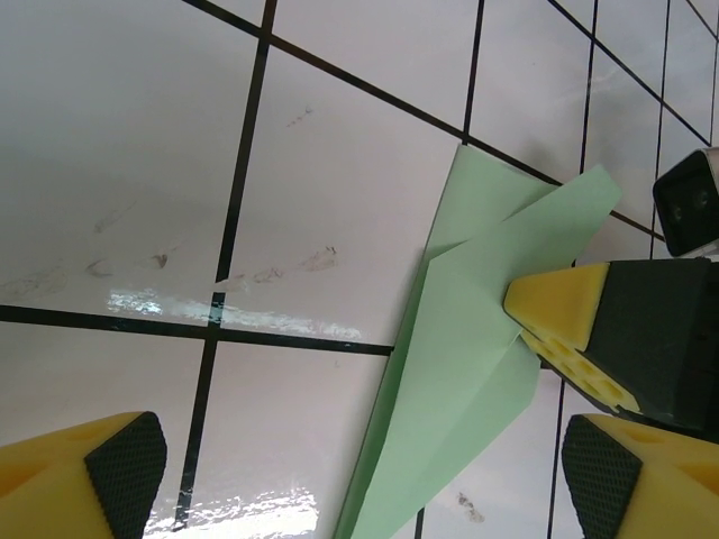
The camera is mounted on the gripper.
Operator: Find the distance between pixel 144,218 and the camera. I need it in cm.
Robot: 12.7 centimeters
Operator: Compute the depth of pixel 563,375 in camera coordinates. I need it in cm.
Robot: 20.8 centimeters
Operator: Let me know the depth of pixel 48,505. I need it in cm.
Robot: 6.2 centimeters
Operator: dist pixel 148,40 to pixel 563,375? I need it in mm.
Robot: 211 millimeters
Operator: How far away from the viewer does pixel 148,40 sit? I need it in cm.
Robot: 12.8 centimeters
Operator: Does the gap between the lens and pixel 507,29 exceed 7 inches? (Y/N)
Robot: Y
